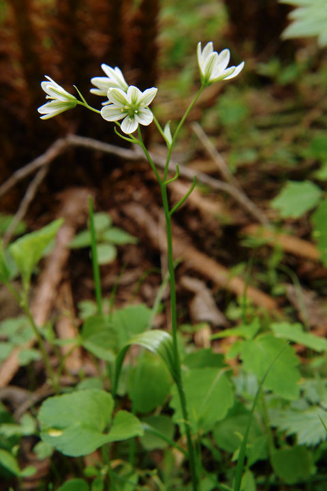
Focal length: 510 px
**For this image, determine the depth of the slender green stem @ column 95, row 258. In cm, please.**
22.7 cm

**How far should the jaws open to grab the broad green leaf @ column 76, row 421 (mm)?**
30 mm

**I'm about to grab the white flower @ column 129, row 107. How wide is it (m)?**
0.017 m

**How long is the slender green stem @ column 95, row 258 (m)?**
0.053 m

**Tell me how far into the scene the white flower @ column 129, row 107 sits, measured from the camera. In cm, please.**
17.1 cm

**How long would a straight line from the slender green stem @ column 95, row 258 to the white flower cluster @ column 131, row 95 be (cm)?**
8.2 cm

